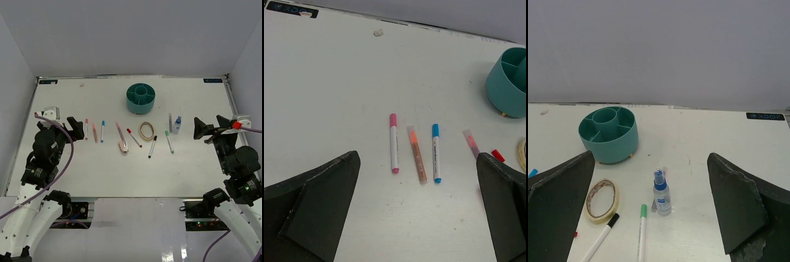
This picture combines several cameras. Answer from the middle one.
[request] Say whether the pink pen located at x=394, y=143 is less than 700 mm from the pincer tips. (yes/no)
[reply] yes
